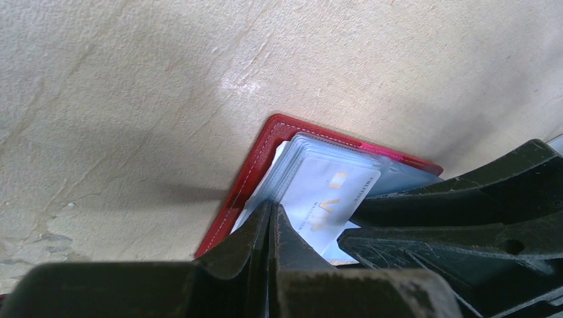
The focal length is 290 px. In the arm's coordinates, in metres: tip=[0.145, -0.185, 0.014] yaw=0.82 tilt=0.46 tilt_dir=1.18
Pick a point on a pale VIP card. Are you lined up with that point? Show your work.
Pale VIP card: pixel (331, 185)
Spot straight below the gripper: (263, 194)
Offset right in the image ~ 0.035 m
Offset up in the image ~ 0.004 m
Image right, in the arm's axes = (cos(yaw), sin(yaw)) = (cos(0.82), sin(0.82)) = (0.682, 0.731)
Image up, in the arm's axes = (-sin(yaw), cos(yaw)) = (-0.731, 0.682)
Move = offset right * image right + offset up * image up = 0.035 * (0.682, 0.731) + 0.004 * (-0.731, 0.682) = (0.021, 0.028) m
Goal = tip + move = (0.145, -0.185) + (0.021, 0.028) = (0.166, -0.157) m
Distance to move = sqrt(0.021**2 + 0.028**2) = 0.035 m
Lined up (within 0.02 m)? 0.035 >= 0.02, so no
